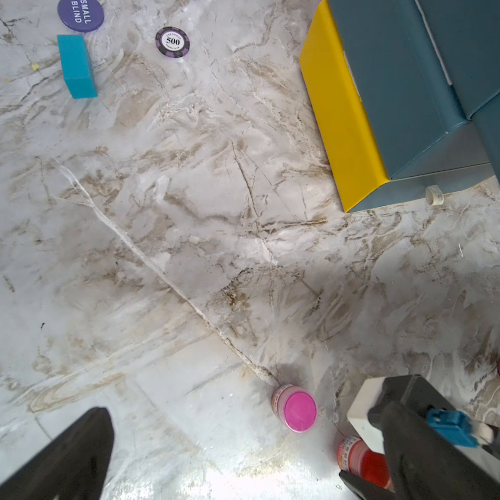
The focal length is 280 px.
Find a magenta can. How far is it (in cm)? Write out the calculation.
Position in the image: (293, 401)
Endpoints: (281, 421), (309, 393)
Apparent size = sqrt((309 - 281)**2 + (421 - 393)**2) = 40 px
Real size ~ 3.2 cm
Distance = focal length * real size / apparent size = 280 * 3.2 / 40 = 22.4 cm
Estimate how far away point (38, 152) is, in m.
0.278
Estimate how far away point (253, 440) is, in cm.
25.7
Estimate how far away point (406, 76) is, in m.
0.220
